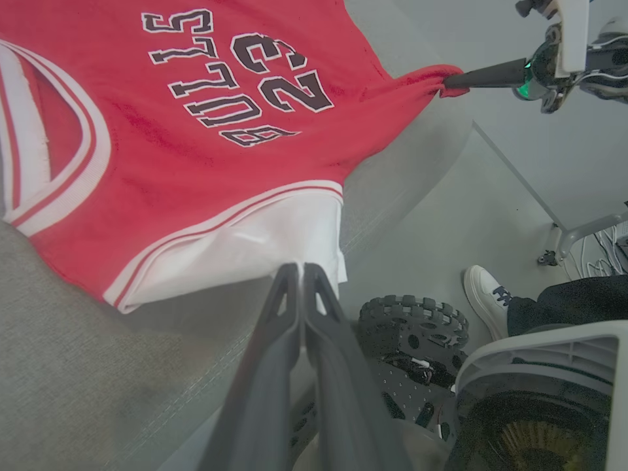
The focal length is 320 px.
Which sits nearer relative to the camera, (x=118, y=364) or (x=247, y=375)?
(x=247, y=375)

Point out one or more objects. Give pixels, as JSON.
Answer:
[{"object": "wheel", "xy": [413, 320]}]

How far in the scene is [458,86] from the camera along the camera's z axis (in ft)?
1.048

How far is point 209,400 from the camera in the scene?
0.632ft

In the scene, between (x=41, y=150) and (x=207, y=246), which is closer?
(x=207, y=246)

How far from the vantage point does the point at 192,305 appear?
211mm

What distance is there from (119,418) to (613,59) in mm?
462

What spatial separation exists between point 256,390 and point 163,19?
0.958 feet

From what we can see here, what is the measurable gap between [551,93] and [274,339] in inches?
13.52

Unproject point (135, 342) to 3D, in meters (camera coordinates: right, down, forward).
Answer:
(-0.107, 0.065, 0.187)

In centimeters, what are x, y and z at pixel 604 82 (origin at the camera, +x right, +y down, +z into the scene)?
(25.9, -13.8, 28.2)

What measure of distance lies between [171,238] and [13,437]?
0.407 feet

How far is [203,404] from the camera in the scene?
19.0cm

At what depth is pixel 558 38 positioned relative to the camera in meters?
0.264

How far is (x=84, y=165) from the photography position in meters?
0.180

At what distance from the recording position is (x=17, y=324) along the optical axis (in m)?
0.157

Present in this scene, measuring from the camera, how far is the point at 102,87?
0.671ft

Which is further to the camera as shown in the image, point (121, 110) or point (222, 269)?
point (121, 110)
